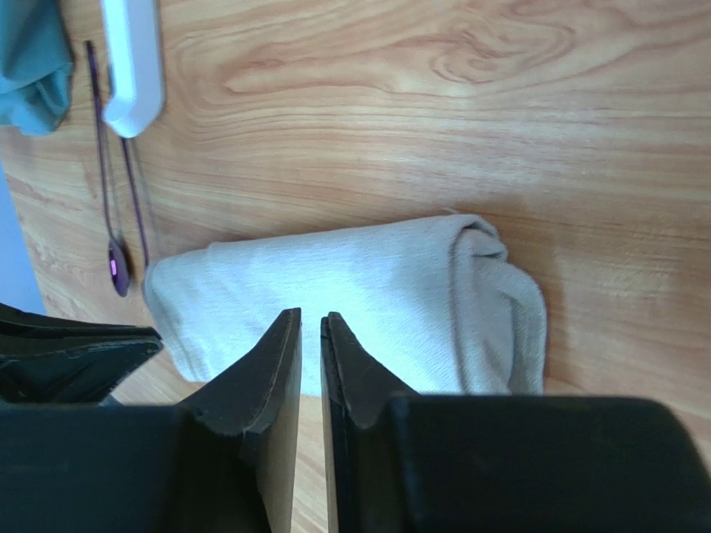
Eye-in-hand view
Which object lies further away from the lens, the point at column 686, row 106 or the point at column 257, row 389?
the point at column 686, row 106
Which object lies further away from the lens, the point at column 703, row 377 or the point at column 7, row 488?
the point at column 703, row 377
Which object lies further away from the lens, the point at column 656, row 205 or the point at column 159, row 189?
the point at column 159, row 189
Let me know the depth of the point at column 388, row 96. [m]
0.184 metres
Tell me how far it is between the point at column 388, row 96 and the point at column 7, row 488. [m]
0.178 metres
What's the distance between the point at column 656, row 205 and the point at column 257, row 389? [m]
0.122 metres
